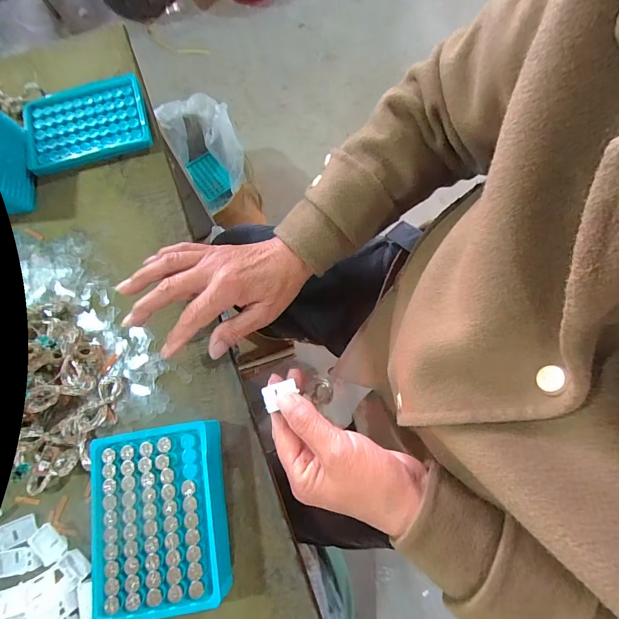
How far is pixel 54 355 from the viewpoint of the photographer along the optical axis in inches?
12.81

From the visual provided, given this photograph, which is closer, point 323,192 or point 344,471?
point 344,471

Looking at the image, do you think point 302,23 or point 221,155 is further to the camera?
point 302,23

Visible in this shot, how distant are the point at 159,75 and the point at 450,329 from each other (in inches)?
59.29

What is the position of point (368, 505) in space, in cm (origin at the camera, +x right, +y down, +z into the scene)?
(3.8, 12.5, 22.4)

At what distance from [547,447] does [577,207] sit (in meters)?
0.121

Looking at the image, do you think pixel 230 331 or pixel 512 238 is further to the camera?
pixel 230 331

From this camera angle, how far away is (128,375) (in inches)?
12.97

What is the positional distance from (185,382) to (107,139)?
28.0 cm

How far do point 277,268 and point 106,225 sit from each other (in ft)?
0.669

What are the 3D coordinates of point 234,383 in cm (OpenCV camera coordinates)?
(-7.1, 7.0, 33.3)

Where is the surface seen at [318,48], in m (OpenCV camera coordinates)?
(0.033, -0.967, 1.296)

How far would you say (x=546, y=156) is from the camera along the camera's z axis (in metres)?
0.165

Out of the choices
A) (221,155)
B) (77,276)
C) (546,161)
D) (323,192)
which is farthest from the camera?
(221,155)

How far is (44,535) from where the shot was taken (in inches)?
11.33

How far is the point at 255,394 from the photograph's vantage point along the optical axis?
3.308ft

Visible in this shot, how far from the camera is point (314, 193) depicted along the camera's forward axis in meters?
0.326

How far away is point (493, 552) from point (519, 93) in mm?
254

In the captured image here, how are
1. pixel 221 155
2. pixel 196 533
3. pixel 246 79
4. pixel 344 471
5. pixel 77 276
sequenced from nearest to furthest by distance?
pixel 344 471 → pixel 196 533 → pixel 77 276 → pixel 221 155 → pixel 246 79

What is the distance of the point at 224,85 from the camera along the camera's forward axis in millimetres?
1264

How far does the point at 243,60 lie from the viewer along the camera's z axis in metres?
1.290

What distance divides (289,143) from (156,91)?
56.6cm

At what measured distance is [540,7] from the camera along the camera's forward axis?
196mm
